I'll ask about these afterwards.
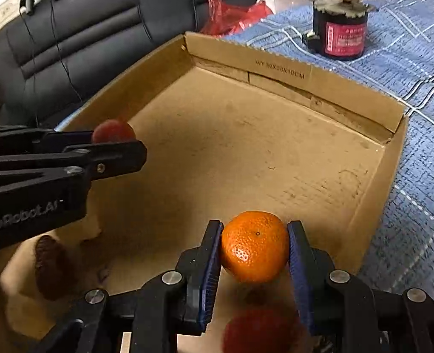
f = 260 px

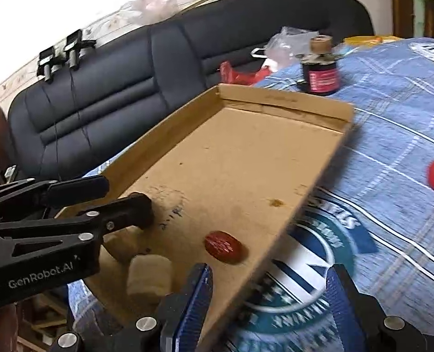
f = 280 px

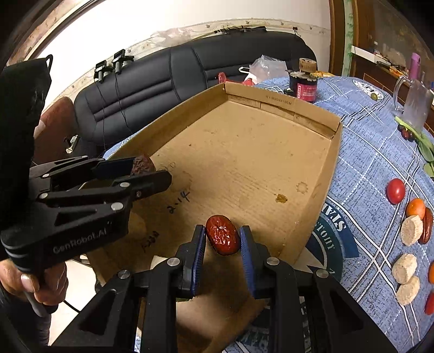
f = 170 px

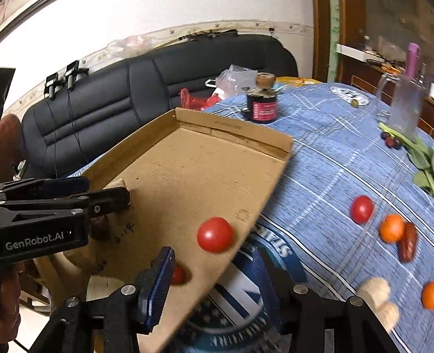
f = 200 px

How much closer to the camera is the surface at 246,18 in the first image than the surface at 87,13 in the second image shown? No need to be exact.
49cm.
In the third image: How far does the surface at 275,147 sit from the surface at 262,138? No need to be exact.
2cm.
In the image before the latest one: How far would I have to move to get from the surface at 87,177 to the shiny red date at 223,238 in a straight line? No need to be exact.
14cm.
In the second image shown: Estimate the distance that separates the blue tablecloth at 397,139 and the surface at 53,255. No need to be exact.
33cm.
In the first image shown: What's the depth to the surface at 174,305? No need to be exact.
7cm.
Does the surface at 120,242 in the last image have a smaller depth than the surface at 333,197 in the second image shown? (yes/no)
Yes.
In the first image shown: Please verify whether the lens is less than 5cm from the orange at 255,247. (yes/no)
No.
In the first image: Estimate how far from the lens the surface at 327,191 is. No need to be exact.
15cm.
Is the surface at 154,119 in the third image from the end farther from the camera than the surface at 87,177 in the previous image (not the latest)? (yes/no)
Yes.
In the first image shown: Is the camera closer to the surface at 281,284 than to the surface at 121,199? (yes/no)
Yes.
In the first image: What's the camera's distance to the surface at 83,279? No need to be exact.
15cm.
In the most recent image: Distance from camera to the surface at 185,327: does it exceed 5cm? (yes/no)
Yes.
